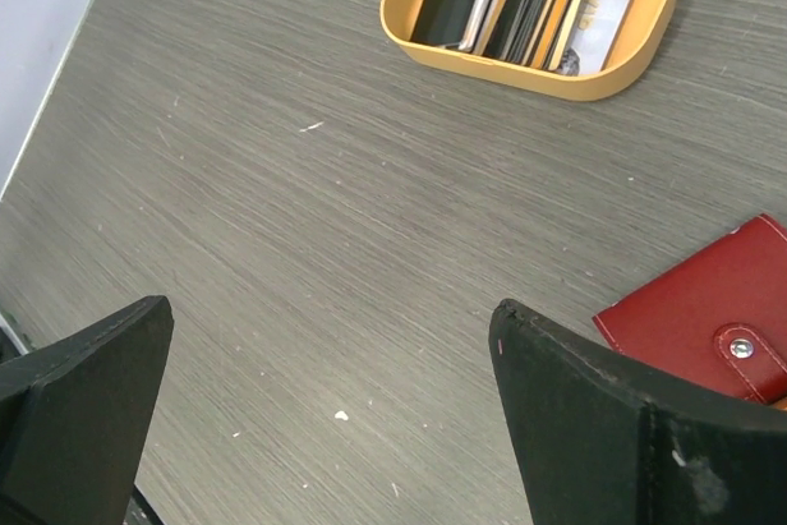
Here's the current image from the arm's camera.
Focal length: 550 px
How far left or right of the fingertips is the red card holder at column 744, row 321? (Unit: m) 0.213 m to the right
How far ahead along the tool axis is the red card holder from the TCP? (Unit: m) 0.067 m
